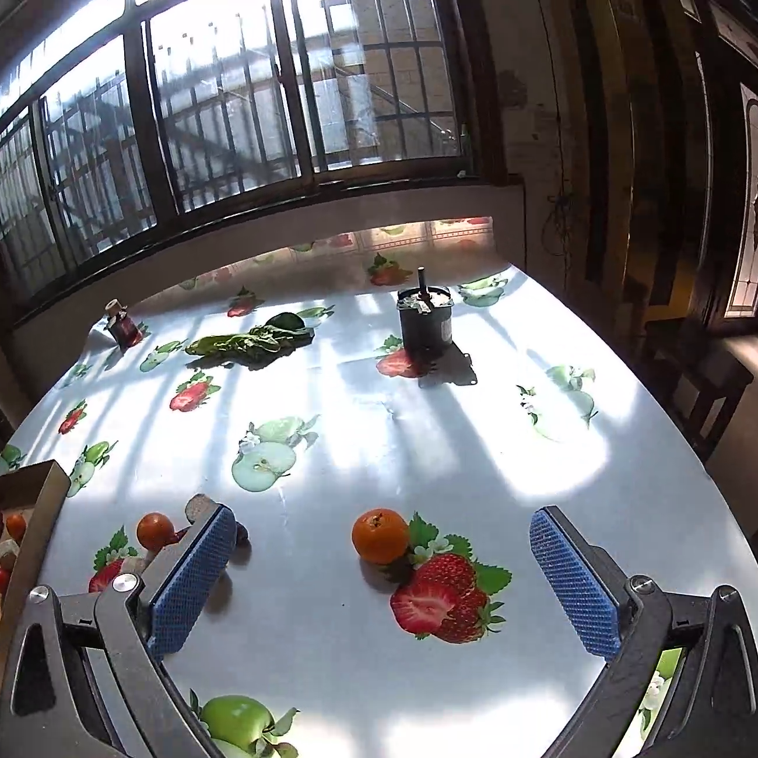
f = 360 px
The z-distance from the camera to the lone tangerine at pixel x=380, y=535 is 19.5 cm.
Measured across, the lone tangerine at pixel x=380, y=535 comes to 3.4 cm.
